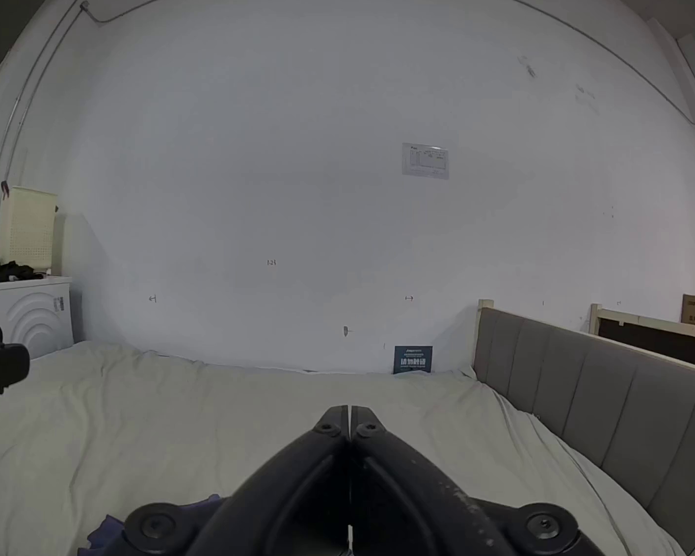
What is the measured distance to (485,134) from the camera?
3.879 feet

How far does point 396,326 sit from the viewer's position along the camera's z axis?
47.37 inches

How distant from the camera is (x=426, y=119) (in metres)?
1.179

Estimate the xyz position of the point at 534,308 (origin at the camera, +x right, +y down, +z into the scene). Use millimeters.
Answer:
(949, 151, 1206)

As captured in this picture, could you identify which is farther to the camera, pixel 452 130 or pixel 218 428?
pixel 452 130

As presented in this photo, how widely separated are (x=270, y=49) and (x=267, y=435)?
5.743 feet

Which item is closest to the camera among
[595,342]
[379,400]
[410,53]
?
[595,342]

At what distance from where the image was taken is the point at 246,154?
46.51 inches

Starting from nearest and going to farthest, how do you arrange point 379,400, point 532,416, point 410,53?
point 532,416 < point 379,400 < point 410,53

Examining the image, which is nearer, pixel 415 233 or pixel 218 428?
pixel 218 428

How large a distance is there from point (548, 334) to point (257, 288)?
111.7 centimetres

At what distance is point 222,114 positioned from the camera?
3.846ft

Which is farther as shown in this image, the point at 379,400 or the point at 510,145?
the point at 510,145

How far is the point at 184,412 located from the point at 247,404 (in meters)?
0.203

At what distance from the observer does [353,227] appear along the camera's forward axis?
1.195 m

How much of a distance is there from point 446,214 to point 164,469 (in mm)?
1339

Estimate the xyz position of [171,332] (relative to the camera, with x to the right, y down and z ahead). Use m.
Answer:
(-0.876, 0.262, 1.189)

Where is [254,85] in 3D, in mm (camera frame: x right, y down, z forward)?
(-479, -994, 1169)

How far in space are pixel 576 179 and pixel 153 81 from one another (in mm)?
2589

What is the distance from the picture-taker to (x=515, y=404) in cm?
71.8

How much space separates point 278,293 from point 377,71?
1207 mm

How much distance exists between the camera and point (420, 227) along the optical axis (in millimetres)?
1197

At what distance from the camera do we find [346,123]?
46.47 inches
